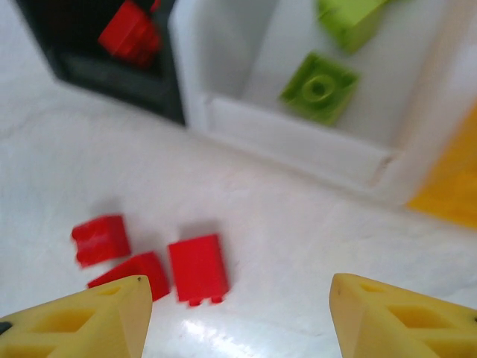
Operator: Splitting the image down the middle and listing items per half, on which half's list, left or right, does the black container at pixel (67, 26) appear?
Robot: left
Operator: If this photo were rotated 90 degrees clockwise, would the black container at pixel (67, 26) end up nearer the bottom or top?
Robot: top
